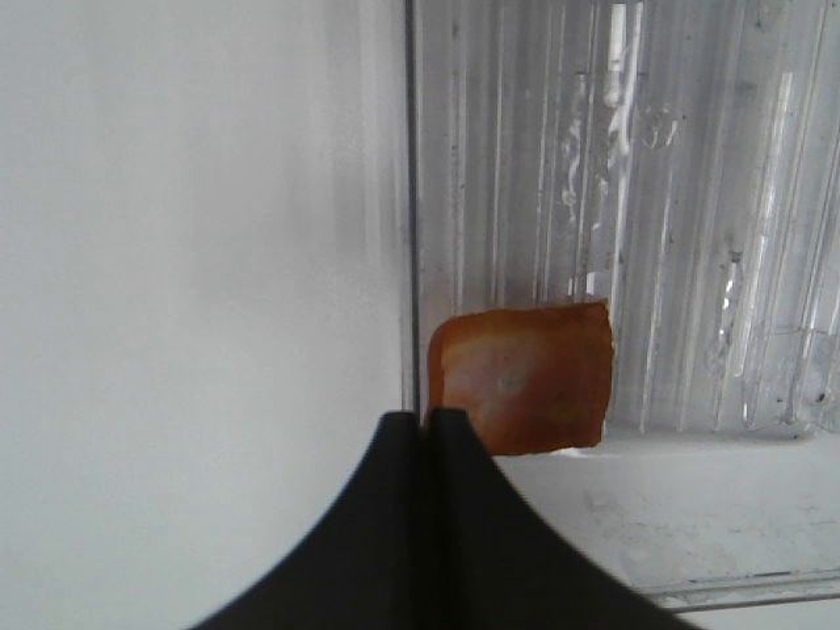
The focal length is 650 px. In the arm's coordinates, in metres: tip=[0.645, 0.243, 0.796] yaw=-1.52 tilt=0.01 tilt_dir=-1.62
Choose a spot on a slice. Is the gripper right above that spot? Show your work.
Slice: pixel (529, 373)
Spot straight below the gripper: (412, 318)
Offset right in the picture ≈ 0.032 m
Offset up in the picture ≈ -0.013 m
Picture right, in the arm's axes = (cos(yaw), sin(yaw)) = (cos(-1.52), sin(-1.52)) = (0.051, -0.999)
Picture up, in the arm's axes = (-sin(yaw), cos(yaw)) = (0.999, 0.051)
Move = offset right × picture right + offset up × picture up = 0.032 × (0.051, -0.999) + (-0.013) × (0.999, 0.051) = (-0.011, -0.033) m
Goal = tip + move = (0.645, 0.243) + (-0.011, -0.033) = (0.634, 0.210) m
Length of the move = √((-0.011)² + (-0.033)²) = 0.035 m
Lined up (within 0.02 m)? 0.035 ≥ 0.02, so no
